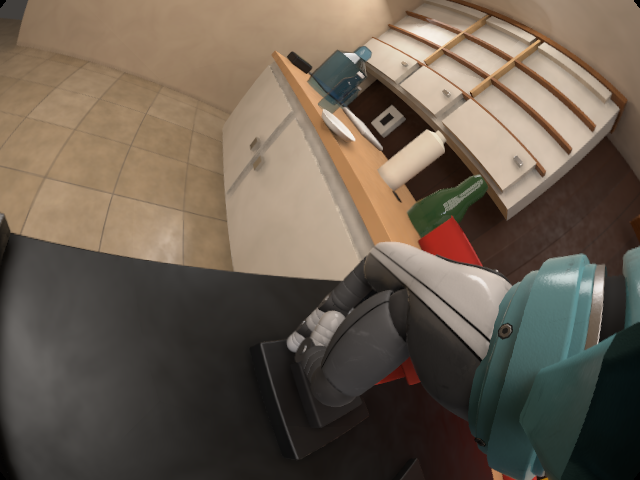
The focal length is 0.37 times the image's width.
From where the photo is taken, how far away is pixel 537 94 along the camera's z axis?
0.855m

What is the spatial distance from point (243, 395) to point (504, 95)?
1.878 m

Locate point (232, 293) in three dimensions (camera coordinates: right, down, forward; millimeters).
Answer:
(-69, 42, 177)

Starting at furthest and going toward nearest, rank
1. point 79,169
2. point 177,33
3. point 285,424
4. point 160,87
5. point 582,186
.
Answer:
point 160,87 > point 177,33 > point 582,186 > point 79,169 > point 285,424

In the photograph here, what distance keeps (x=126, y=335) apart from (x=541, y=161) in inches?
64.85

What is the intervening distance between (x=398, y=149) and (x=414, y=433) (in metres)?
2.219

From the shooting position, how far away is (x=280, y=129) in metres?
1.159

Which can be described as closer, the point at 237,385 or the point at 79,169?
the point at 237,385

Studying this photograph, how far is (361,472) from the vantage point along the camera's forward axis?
0.141m

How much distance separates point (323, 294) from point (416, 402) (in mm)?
210

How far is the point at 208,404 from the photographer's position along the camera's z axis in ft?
0.369

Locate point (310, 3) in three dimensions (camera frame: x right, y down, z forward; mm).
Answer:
(-87, -2176, 1416)

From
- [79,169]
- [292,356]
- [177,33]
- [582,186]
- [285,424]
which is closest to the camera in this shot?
[285,424]

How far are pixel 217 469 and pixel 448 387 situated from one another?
14.3cm

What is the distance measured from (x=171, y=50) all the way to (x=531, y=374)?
2.628 metres

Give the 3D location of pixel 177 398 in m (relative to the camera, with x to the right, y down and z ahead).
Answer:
(-0.085, 0.094, 0.102)

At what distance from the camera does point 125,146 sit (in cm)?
108.5

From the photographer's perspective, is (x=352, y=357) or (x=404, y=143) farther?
(x=404, y=143)

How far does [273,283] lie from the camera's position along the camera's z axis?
0.703 feet

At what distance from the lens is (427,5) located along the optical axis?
1.452 metres

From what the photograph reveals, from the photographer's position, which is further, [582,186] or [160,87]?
[160,87]

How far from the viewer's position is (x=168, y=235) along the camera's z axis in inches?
42.59

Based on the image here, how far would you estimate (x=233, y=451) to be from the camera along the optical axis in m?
0.101
